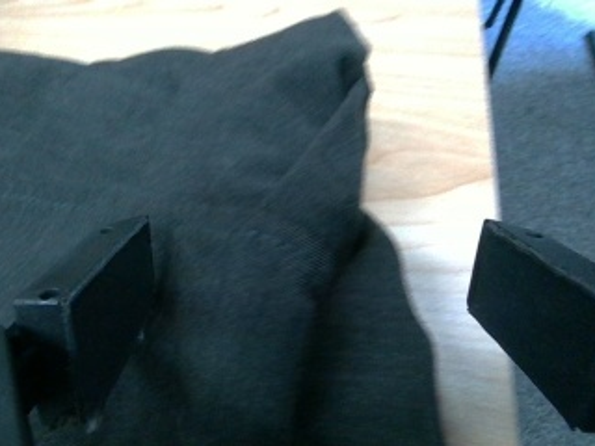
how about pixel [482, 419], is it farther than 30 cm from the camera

Nope.

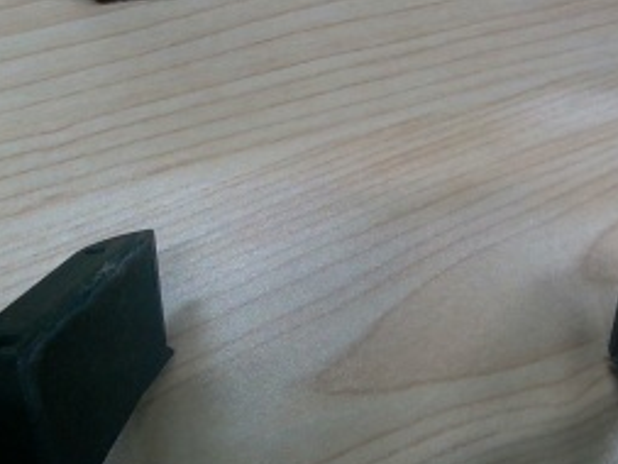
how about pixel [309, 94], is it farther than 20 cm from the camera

Nope.

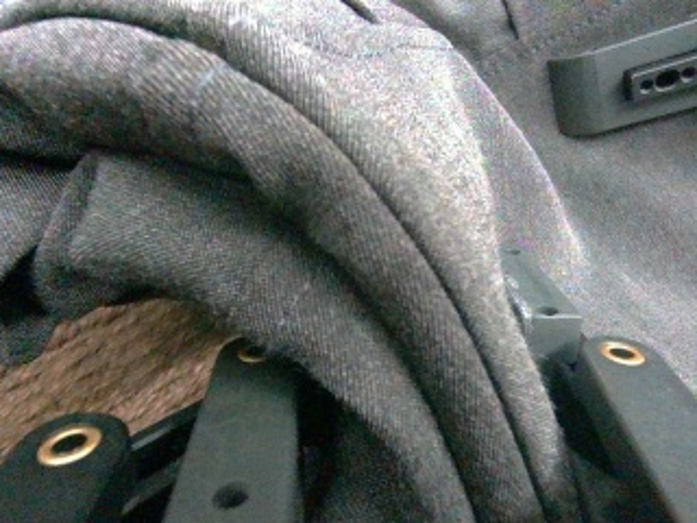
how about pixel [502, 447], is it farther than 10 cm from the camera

Nope.

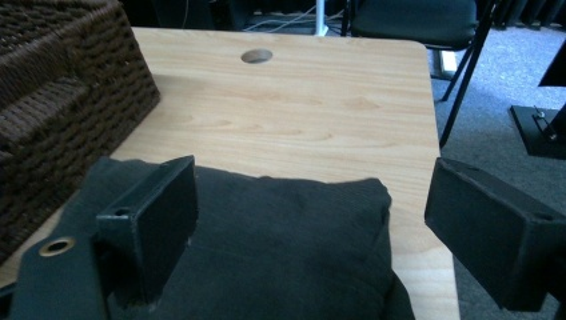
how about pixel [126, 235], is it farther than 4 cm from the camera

Yep.

